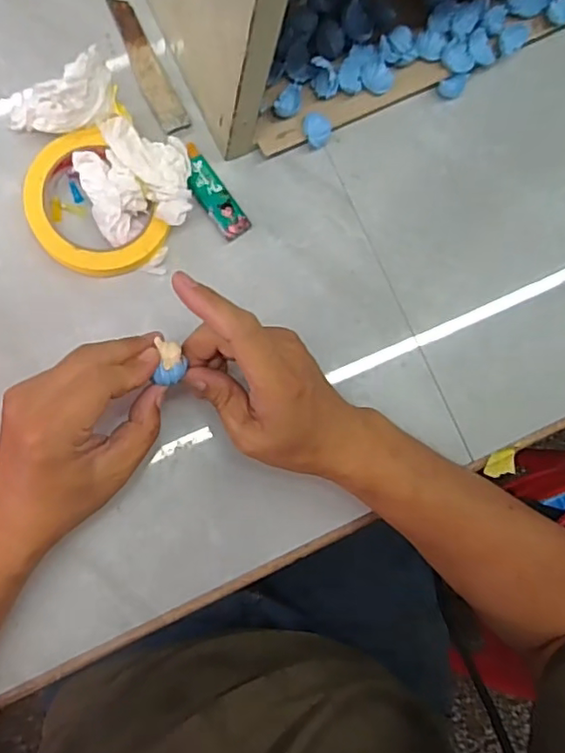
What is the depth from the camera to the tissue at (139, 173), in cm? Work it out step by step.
Edges: (122, 115), (166, 224)
True size parallel to the image plane ≈ 8.7 cm
Size in the image = sqrt((166 - 122)^2 + (224 - 115)^2) = 118 px
Focal length ≈ 600 px
Distance = focal length * true size / size in the image = 600 * 8.7 / 118 = 44.2 cm
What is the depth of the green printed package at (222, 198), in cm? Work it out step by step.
Edges: (187, 144), (249, 229)
True size parallel to the image plane ≈ 8.2 cm
Size in the image = sqrt((249 - 187)^2 + (229 - 144)^2) = 105 px
Distance = focal length * true size / size in the image = 600 * 8.2 / 105 = 46.9 cm
